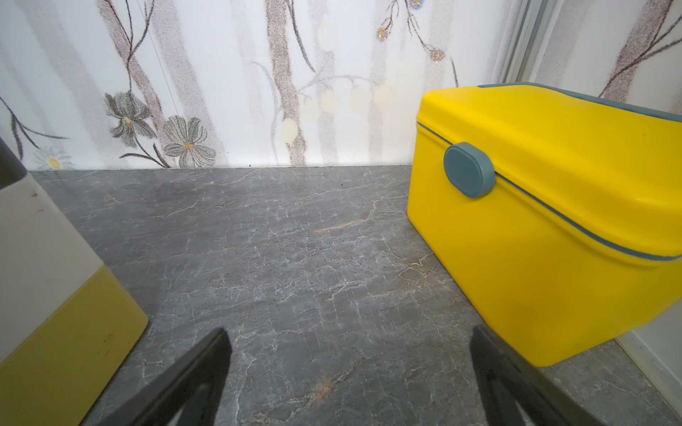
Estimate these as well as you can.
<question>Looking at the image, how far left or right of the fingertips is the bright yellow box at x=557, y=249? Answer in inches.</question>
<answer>right by 5.2</answer>
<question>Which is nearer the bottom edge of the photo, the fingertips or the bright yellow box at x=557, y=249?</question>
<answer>the fingertips</answer>
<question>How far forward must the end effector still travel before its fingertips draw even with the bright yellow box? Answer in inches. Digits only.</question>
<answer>2.5</answer>
